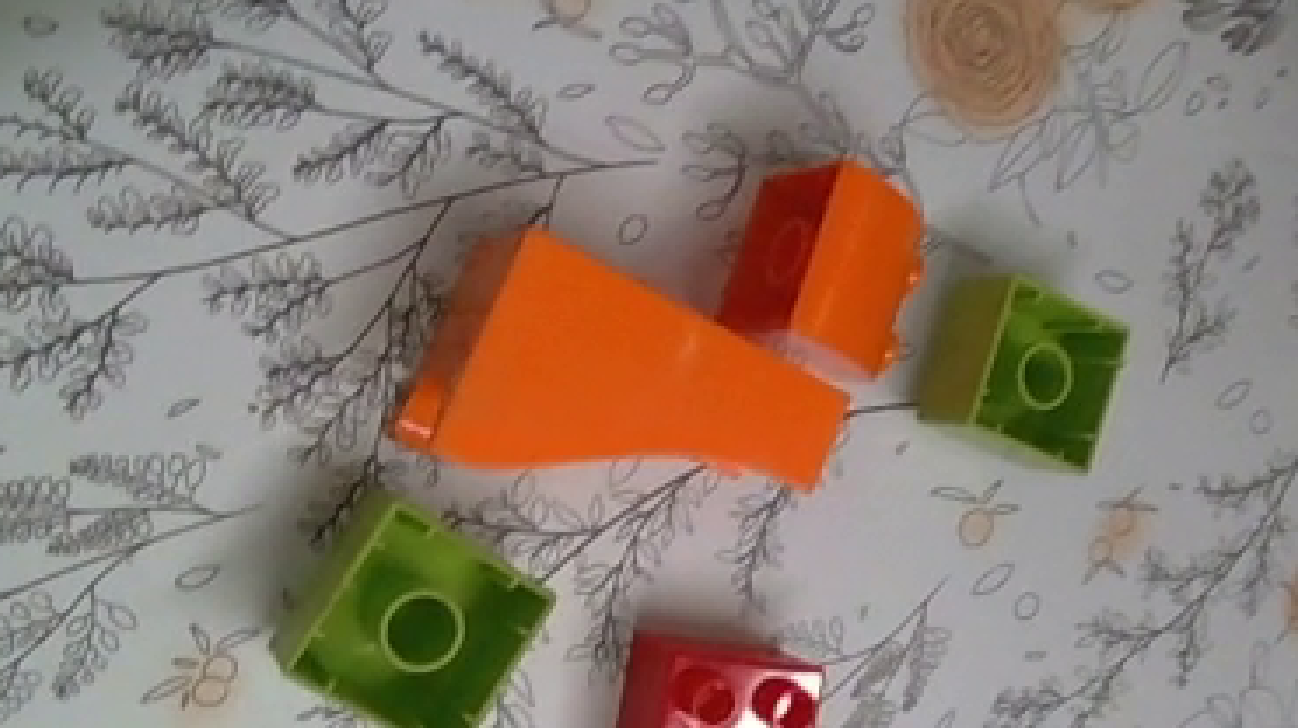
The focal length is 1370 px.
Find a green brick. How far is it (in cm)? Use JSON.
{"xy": [418, 621], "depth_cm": 21.8}
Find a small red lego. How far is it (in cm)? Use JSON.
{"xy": [718, 719], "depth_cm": 24.1}
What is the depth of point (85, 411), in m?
0.209
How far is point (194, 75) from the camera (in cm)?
21.4
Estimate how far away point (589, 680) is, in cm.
25.1
